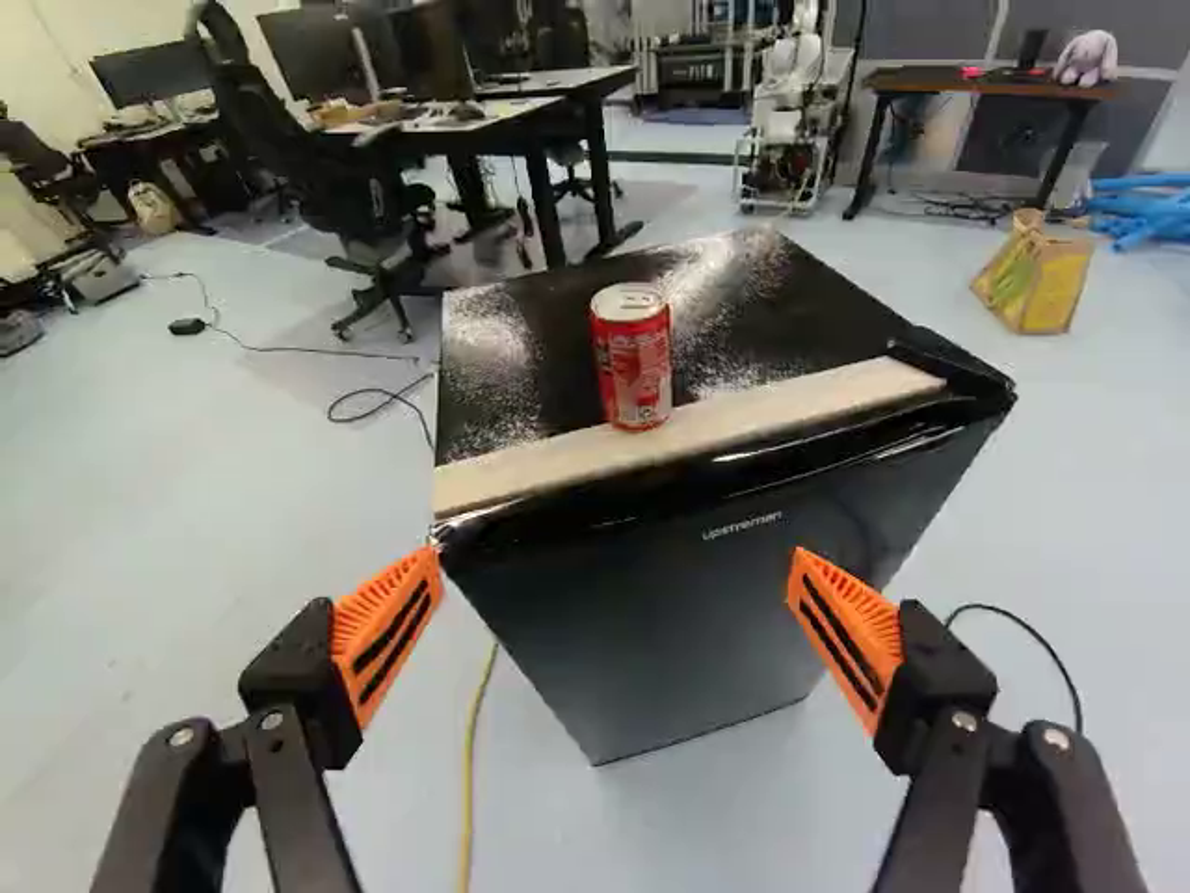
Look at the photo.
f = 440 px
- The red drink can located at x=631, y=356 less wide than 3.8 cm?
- No.
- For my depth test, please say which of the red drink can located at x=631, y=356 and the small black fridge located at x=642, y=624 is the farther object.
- The small black fridge.
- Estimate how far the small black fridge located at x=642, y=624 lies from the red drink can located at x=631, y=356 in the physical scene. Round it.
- 11 in.
